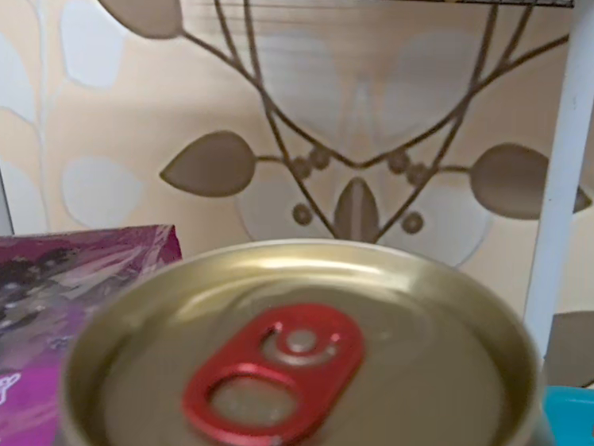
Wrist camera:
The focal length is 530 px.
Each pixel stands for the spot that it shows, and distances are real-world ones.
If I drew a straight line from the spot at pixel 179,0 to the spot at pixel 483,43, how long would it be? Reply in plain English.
~8.7 inches
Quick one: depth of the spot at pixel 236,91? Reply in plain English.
About 16.6 inches from the camera.
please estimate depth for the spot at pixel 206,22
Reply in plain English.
Looks like 16.2 inches.
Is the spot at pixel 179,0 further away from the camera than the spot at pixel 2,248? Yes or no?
Yes
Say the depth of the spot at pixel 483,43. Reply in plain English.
The depth is 14.6 inches.
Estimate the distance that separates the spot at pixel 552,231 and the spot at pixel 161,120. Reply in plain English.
Looks like 12.7 inches.
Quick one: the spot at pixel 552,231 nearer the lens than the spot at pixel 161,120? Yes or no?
Yes
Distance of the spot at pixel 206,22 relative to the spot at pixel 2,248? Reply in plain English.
My estimate is 10.1 inches.
